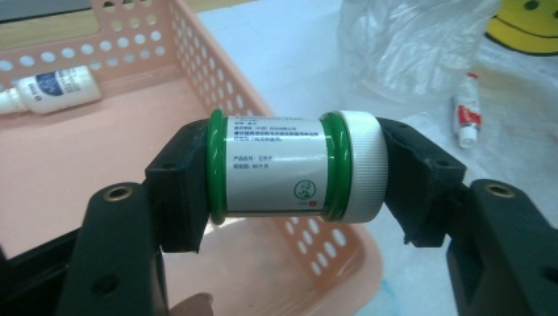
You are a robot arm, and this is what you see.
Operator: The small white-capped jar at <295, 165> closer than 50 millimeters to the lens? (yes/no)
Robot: no
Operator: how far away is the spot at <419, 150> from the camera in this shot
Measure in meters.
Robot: Maybe 0.083 meters.
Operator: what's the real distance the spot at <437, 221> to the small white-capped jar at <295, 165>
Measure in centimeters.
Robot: ~4.4 centimeters
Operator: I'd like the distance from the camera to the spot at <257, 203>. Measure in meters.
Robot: Estimated at 0.093 meters.
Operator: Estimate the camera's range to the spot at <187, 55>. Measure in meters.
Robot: Roughly 0.258 meters from the viewpoint.
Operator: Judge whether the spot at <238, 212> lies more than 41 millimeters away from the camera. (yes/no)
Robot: yes
